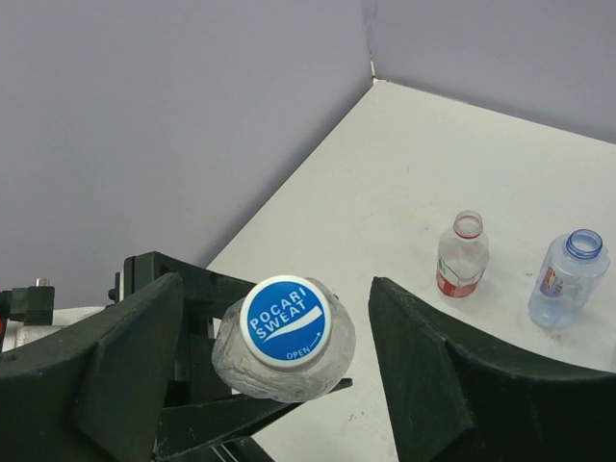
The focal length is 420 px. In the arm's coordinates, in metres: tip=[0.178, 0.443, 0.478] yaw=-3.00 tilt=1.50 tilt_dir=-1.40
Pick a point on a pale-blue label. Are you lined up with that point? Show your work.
Pale-blue label: pixel (287, 320)
Going straight down, the gripper lands at: (393, 456)
Gap right in the picture ≈ 0.005 m, ignoring height (the point only appears left of the landing spot because of the viewpoint)
Gap up in the picture ≈ -0.015 m, ignoring height (the point only appears above the landing spot because of the viewpoint)
Picture right, in the arm's axes = (cos(yaw), sin(yaw)) = (cos(-3.00), sin(-3.00)) = (-0.990, -0.141)
Picture up, in the arm's axes = (-sin(yaw), cos(yaw)) = (0.141, -0.990)
Move = gap right · picture right + gap up · picture up = 0.005 · (-0.990, -0.141) + (-0.015) · (0.141, -0.990) = (-0.007, 0.014) m
Target = tip + move = (0.178, 0.443) + (-0.007, 0.014) = (0.171, 0.457) m
Distance to move = √((-0.007)² + 0.014²) = 0.016 m
Lined up (within 0.02 m)? 0.016 < 0.02, so yes
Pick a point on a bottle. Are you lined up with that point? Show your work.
Bottle: pixel (576, 262)
Going straight down, the gripper lands at: (393, 456)
Gap right in the picture ≈ 0.221 m
Gap up in the picture ≈ 0.148 m
Picture right, in the arm's axes = (cos(yaw), sin(yaw)) = (cos(-3.00), sin(-3.00)) = (-0.990, -0.141)
Picture up, in the arm's axes = (-sin(yaw), cos(yaw)) = (0.141, -0.990)
Move = gap right · picture right + gap up · picture up = 0.221 · (-0.990, -0.141) + 0.148 · (0.141, -0.990) = (-0.198, -0.178) m
Target = tip + move = (0.178, 0.443) + (-0.198, -0.178) = (-0.020, 0.265) m
Distance to move = √((-0.198)² + (-0.178)²) = 0.266 m
Lined up (within 0.02 m)? 0.266 ≥ 0.02, so no
